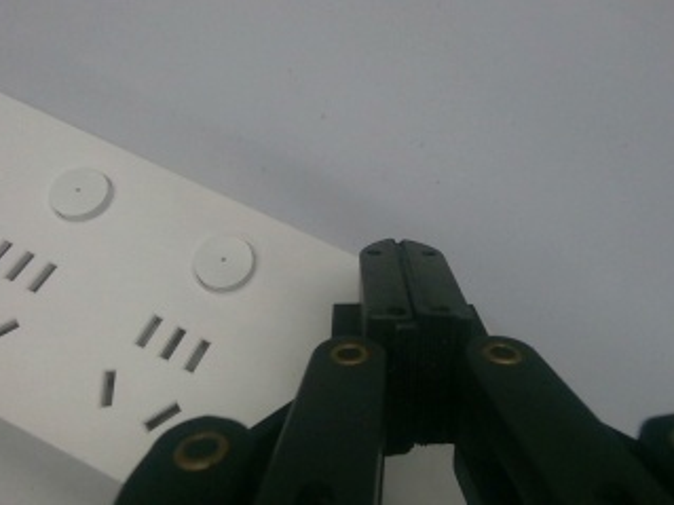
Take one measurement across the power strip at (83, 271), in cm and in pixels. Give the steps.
True size ≈ 6.8 cm
Opposite edges: (13, 423), (136, 157)
Size in pixels = √((136 - 13)² + (423 - 157)²) = 293 px
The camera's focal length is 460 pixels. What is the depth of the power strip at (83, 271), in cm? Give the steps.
Depth = focal length × true size / size in pixels = 460 × 6.8 / 293 = 10.7 cm
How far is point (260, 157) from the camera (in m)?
0.163
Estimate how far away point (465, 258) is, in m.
0.154
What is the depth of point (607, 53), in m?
0.201
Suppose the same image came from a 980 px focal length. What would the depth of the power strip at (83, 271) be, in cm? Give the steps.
Depth = focal length × true size / size in pixels = 980 × 6.8 / 293 = 22.7 cm
